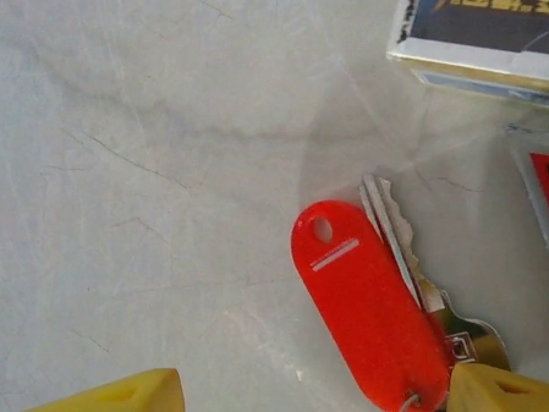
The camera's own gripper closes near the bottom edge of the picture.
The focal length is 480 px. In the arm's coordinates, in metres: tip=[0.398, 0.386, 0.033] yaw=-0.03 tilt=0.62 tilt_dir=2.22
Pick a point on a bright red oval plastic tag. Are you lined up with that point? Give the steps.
Bright red oval plastic tag: pixel (364, 307)
Where the gripper would land, going straight down: (344, 369)
Error right in the image ~ 0.007 m
Error up in the image ~ 0.015 m
Image right, in the arm's axes = (cos(yaw), sin(yaw)) = (cos(-0.03), sin(-0.03)) = (1.000, -0.030)
Image up, in the arm's axes = (-sin(yaw), cos(yaw)) = (0.030, 1.000)
Move = error right * image right + error up * image up = 0.007 * (1.000, -0.030) + 0.015 * (0.030, 1.000) = (0.007, 0.015) m
New position = tip + move = (0.398, 0.386) + (0.007, 0.015) = (0.405, 0.401) m
Distance to move = sqrt(0.007**2 + 0.015**2) = 0.017 m
Lined up (within 0.02 m)? 0.017 < 0.02, so yes
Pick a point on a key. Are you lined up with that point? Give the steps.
Key: pixel (404, 240)
Where the gripper would land, going straight down: (344, 369)
Error right in the image ~ 0.014 m
Error up in the image ~ 0.028 m
Image right, in the arm's axes = (cos(yaw), sin(yaw)) = (cos(-0.03), sin(-0.03)) = (1.000, -0.030)
Image up, in the arm's axes = (-sin(yaw), cos(yaw)) = (0.030, 1.000)
Move = error right * image right + error up * image up = 0.014 * (1.000, -0.030) + 0.028 * (0.030, 1.000) = (0.015, 0.028) m
New position = tip + move = (0.398, 0.386) + (0.015, 0.028) = (0.413, 0.414) m
Distance to move = sqrt(0.015**2 + 0.028**2) = 0.032 m
Lined up (within 0.02 m)? 0.032 >= 0.02, so no
